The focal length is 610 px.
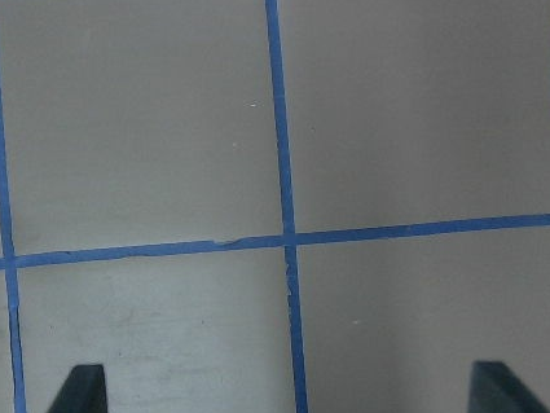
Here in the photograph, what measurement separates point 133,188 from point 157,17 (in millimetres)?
144

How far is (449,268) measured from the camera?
1.680 feet

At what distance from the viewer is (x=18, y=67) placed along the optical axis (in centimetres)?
50.4

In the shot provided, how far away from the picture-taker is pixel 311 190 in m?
0.510

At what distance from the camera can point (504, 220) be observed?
514 mm

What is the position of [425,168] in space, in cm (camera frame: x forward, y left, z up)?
(51.4, -12.5, 3.1)

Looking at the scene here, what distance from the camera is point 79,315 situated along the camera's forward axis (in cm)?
50.1

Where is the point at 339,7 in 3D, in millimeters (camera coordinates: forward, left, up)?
(515, -53, 166)

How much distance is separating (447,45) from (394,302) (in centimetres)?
21.8

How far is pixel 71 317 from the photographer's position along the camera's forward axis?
0.501 metres

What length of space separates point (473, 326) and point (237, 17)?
325 mm

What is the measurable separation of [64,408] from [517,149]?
0.475 metres

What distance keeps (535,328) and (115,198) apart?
367 mm

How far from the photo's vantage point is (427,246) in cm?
51.2

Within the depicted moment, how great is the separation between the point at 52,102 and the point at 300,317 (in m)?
0.276

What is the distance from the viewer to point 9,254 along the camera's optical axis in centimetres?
50.0

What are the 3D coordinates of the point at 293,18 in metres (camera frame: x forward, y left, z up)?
(0.513, -0.015, 0.156)

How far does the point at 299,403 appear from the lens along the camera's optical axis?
1.656 feet
